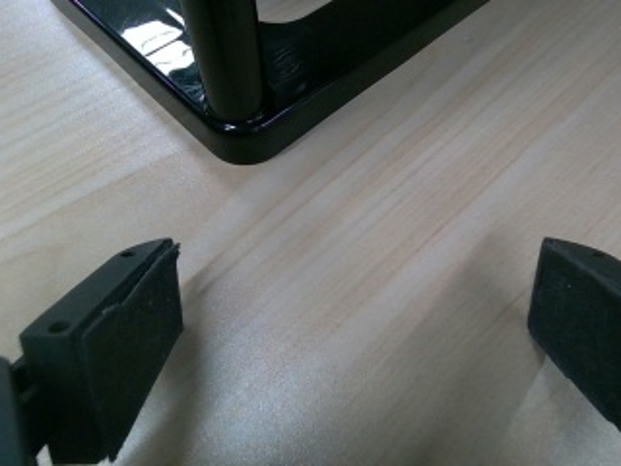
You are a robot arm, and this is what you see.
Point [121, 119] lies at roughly 13.0 centimetres from the camera.
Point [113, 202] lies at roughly 11.6 centimetres from the camera.
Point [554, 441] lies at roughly 8.9 centimetres from the camera.
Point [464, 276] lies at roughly 10.6 centimetres from the camera.
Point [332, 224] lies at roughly 11.3 centimetres from the camera.
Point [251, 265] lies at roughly 10.8 centimetres from the camera.
